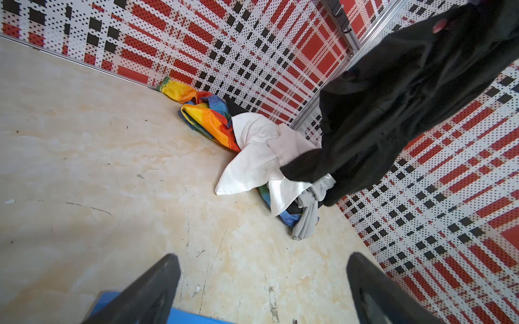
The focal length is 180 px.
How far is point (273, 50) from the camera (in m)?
0.625
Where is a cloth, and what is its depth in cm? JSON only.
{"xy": [204, 111], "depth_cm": 43.6}
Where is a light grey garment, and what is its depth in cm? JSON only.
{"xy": [307, 200], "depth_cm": 40.7}
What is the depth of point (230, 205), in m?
0.379
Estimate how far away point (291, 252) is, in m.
0.398
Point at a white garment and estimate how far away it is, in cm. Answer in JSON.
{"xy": [269, 143], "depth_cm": 46.9}
